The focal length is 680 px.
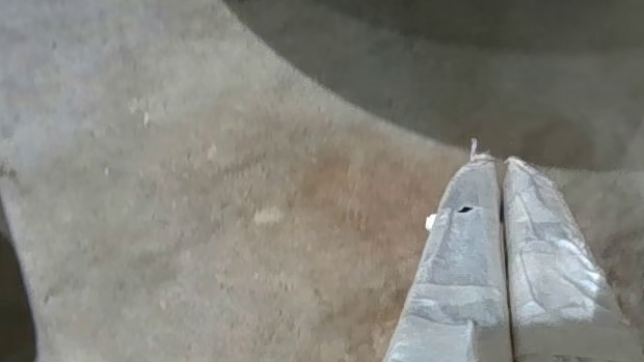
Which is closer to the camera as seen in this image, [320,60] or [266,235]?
[266,235]

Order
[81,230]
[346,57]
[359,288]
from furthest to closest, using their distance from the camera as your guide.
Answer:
[346,57] > [81,230] > [359,288]

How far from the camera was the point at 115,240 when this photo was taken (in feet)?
2.32

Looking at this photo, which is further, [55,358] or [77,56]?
[77,56]

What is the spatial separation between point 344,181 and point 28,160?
32.4 cm

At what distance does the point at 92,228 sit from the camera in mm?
713

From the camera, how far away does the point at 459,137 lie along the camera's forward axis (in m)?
0.72

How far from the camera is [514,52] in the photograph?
751mm

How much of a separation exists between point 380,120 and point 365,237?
133 millimetres

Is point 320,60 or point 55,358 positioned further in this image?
point 320,60

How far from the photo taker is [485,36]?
76.1cm

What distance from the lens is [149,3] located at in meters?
0.81

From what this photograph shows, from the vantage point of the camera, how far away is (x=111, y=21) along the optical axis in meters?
0.80

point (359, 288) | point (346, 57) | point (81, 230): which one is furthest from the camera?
point (346, 57)

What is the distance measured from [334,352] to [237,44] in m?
0.36

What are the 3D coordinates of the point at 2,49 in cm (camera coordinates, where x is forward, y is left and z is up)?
(79.8, 33.9, 14.1)

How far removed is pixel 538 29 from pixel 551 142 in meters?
0.14

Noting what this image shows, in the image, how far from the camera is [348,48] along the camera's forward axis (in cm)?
76.9

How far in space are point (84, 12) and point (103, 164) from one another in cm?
18.9

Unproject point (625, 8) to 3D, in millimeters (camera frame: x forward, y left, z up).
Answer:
(763, -363, 208)

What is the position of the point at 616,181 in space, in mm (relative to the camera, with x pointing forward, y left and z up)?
(684, -318, 1)

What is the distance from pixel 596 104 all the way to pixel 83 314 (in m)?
0.58

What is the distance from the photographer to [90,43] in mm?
794
